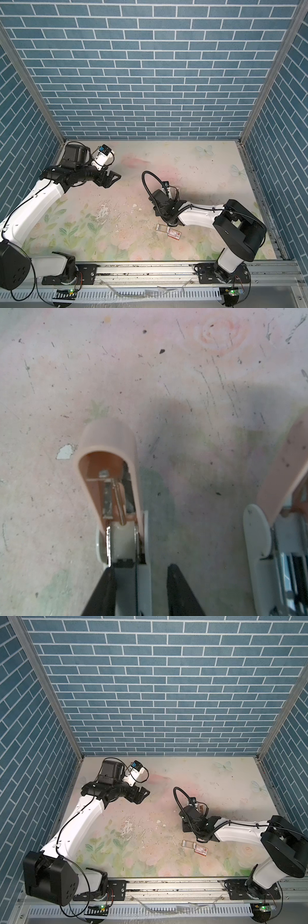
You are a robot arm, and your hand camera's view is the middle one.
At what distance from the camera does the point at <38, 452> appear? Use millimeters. around 135 millimeters
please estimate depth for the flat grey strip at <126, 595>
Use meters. around 0.098 meters
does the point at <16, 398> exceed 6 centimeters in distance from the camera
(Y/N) Y
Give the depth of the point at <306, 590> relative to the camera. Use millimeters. around 105 millimeters
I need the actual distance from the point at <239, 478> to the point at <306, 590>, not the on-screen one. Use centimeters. around 6.1 centimeters
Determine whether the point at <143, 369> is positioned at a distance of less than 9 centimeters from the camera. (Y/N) N
